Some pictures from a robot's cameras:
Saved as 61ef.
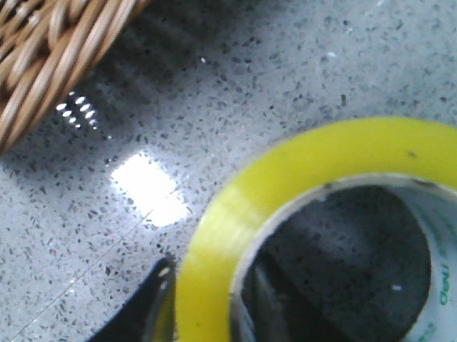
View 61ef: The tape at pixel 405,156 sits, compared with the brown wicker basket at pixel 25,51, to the right in the photo.
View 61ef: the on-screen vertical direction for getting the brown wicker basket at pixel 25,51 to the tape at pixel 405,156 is down
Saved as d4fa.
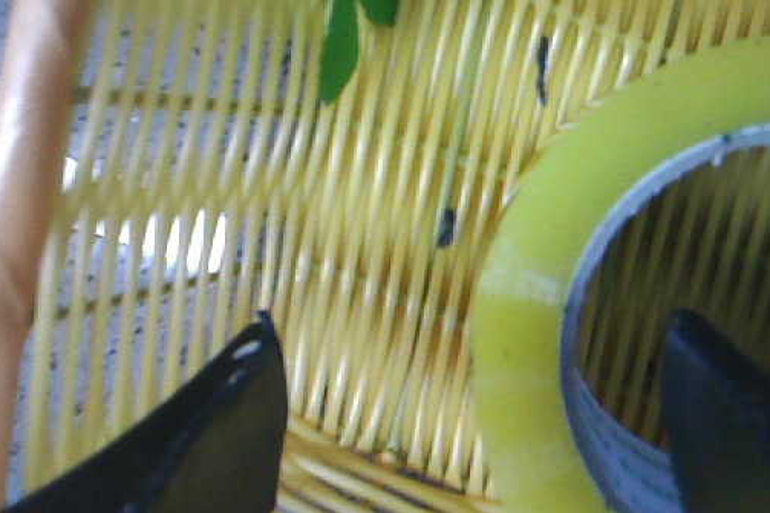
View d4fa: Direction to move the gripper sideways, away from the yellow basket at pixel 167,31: right.
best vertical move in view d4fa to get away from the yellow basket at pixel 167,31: down
